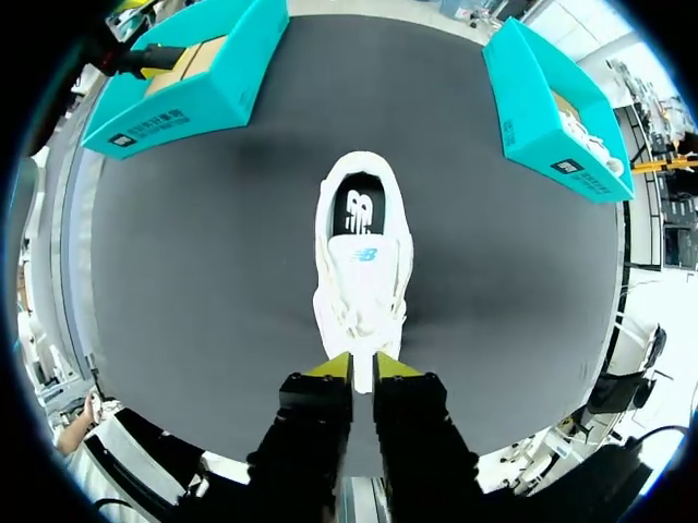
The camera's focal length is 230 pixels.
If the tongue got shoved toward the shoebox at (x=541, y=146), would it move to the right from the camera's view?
yes
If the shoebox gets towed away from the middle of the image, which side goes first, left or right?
right
